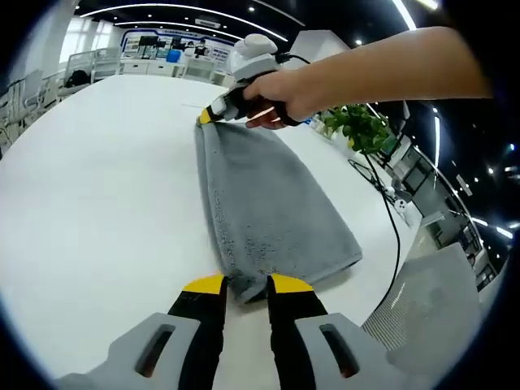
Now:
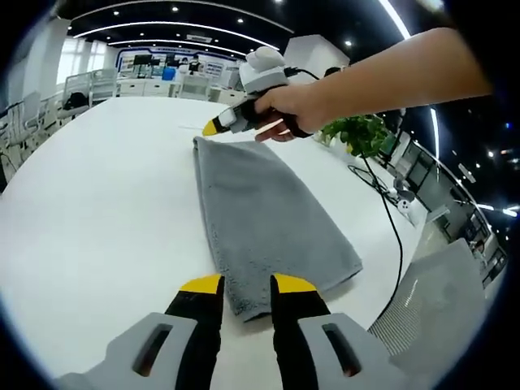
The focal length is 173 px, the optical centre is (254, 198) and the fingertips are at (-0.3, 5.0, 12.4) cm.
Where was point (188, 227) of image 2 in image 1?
[189, 210]
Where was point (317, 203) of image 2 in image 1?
[319, 188]
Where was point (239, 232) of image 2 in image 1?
[241, 211]
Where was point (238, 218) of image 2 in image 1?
[240, 197]
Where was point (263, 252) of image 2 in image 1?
[263, 230]
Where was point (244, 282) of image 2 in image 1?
[244, 259]
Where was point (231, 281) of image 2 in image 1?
[232, 259]
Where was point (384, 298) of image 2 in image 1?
[381, 292]
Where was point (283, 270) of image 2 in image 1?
[284, 250]
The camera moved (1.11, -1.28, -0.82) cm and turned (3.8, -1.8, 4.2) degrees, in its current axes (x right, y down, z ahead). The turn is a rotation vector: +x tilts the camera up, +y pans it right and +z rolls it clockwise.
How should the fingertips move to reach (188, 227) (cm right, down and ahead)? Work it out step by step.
Match in image 1: (189, 210)
Lens distortion: small
Without the rotation = (189, 210) rotated by (-3.8, 1.8, -4.2) degrees = (196, 226)
Disparity in x = 196 - 188 = 8 px, too small to triangulate
Estimated depth ≈ 18.9 cm
Right of the camera ≈ -7.7 cm
Down from the camera ≈ 3.4 cm
From the fingertips = (right, down, depth) - fingertips = (-7.7, 3.4, 18.9) - (-0.3, 5.0, 12.4) = (-7.4, -1.6, 6.5) cm
Between the fingers? no
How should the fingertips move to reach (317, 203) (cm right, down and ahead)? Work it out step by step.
Match in image 1: (319, 188)
Lens distortion: small
Without the rotation = (319, 188) rotated by (-3.8, 1.8, -4.2) degrees = (325, 194)
Disparity in y = 194 - 203 = -9 px, too small to triangulate
Estimated depth ≈ 26.5 cm
Right of the camera ≈ 10.1 cm
Down from the camera ≈ 0.8 cm
From the fingertips = (right, down, depth) - fingertips = (10.1, 0.8, 26.5) - (-0.3, 5.0, 12.4) = (10.4, -4.2, 14.1) cm
Between the fingers? no
